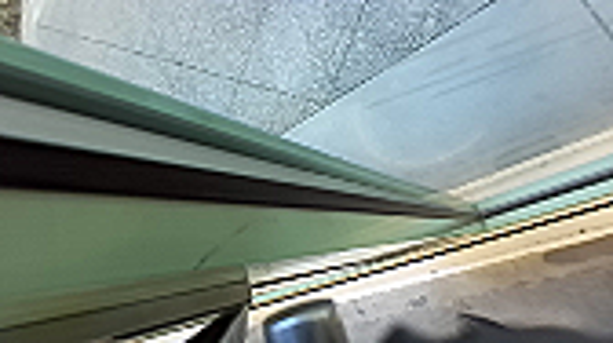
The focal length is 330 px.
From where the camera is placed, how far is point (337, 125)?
3.635 ft

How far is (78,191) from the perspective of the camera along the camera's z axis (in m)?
0.111

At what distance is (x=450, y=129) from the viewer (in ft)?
3.144

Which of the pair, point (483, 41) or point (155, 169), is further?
point (483, 41)

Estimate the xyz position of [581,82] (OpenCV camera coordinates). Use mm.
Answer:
(667, -216, 790)

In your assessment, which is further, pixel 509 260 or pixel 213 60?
pixel 213 60

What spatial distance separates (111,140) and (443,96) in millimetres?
1001

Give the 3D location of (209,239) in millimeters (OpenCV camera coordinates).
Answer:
(-46, 33, 159)

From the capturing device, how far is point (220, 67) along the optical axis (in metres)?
1.294

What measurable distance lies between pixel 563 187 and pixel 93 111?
766mm

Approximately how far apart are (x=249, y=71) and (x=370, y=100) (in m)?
0.471

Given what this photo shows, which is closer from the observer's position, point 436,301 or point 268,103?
point 436,301

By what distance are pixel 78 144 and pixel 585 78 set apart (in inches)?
40.65

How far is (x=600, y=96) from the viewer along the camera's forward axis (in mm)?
773

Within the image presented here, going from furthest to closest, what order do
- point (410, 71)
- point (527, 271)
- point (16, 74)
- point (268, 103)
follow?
point (268, 103), point (410, 71), point (527, 271), point (16, 74)

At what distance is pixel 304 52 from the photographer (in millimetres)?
1146

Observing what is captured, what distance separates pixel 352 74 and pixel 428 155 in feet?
1.210

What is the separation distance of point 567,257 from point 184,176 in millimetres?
897

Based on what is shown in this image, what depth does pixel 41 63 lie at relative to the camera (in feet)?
0.394

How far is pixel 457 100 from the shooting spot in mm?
957

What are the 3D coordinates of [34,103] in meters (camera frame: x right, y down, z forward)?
(-0.096, -0.024, 0.117)

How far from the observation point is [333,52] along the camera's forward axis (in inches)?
44.09

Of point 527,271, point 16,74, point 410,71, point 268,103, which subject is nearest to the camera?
point 16,74
